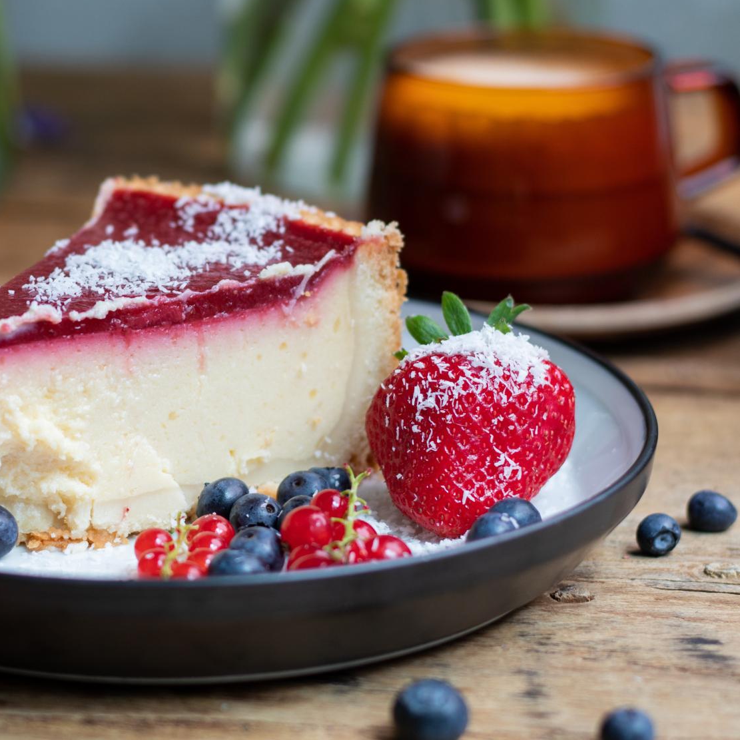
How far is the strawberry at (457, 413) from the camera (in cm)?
55.8
